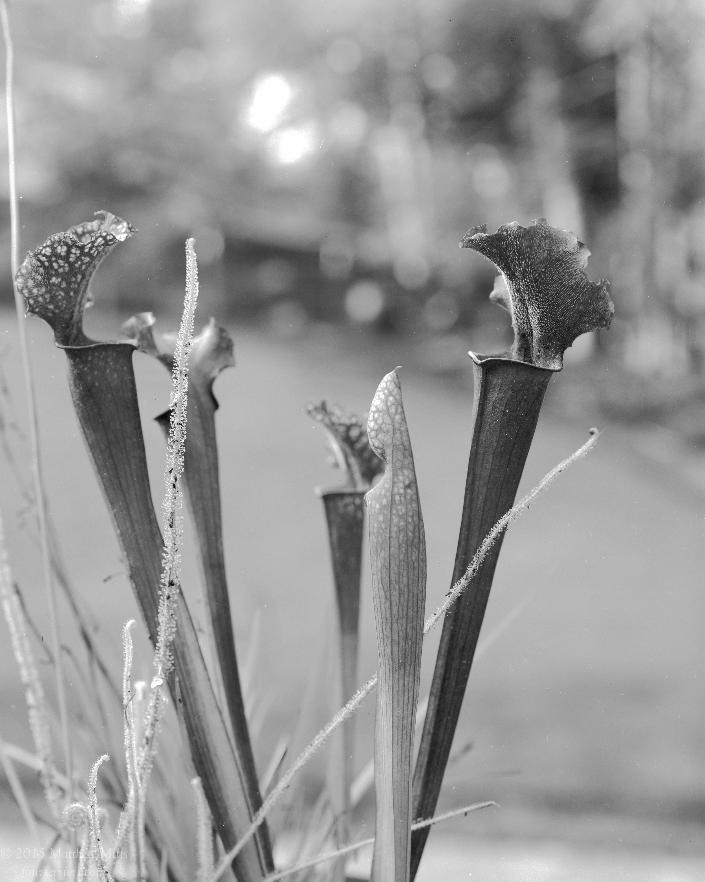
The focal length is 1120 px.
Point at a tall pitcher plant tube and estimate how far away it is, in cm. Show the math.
Position in the image: (503, 447)
Opposite edges: (411, 875), (552, 227)
Apparent size = √((552 − 411)² + (875 − 227)²) = 663 px
Actual size ≈ 21.9 cm
Depth = focal length × actual size / apparent size = 1120 × 21.9 / 663 = 37.0 cm
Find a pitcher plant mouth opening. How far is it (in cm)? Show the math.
Position in the image: (510, 361)
Opposite edges: (468, 354), (561, 369)
Apparent size = √((561 − 468)² + (369 − 354)²) = 94 px
Actual size ≈ 3.1 cm
Depth = focal length × actual size / apparent size = 1120 × 3.1 / 94 = 36.9 cm
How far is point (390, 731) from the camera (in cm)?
34.3
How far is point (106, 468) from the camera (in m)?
0.37
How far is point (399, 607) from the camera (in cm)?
34.6
